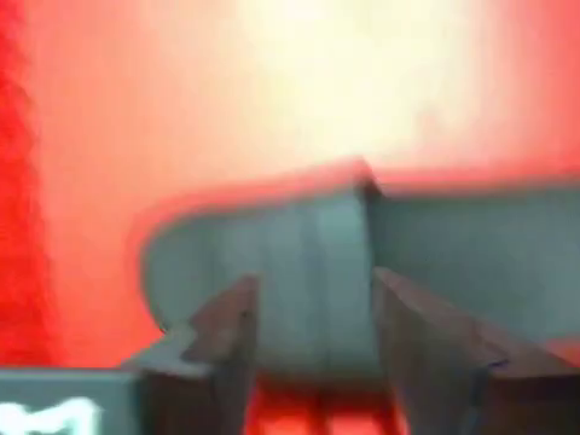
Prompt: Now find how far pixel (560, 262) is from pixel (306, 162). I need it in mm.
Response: approximately 144 mm

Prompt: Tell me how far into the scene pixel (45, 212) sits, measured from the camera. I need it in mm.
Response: approximately 276 mm

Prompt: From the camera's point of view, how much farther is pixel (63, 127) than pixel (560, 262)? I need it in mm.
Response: approximately 84 mm

